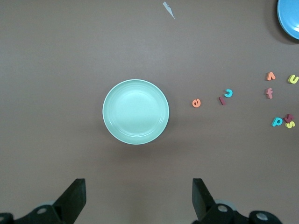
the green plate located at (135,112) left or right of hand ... left
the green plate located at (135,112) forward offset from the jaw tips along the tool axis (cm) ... 40
